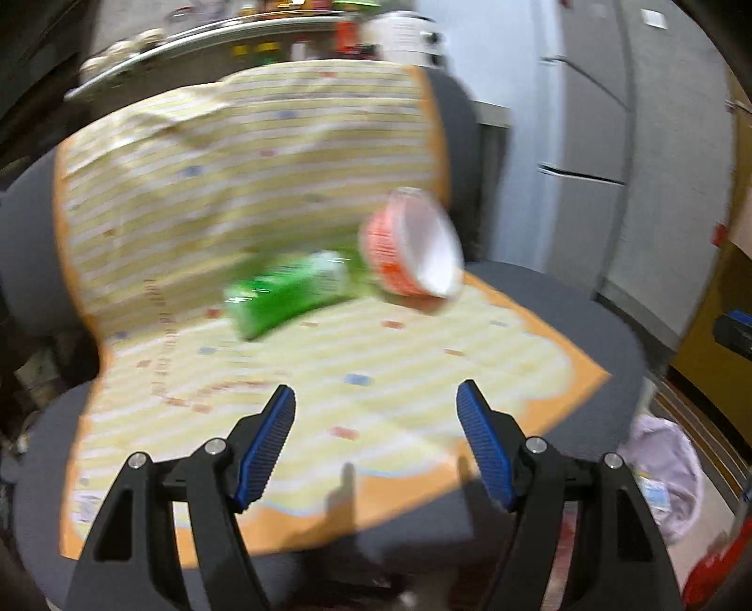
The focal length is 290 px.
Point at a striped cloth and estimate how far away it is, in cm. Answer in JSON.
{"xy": [329, 376], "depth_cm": 26.1}
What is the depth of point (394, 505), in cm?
15.8
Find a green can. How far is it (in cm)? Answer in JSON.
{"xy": [287, 292], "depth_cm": 33.0}
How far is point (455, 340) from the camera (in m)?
0.30
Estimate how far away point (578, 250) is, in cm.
65.1
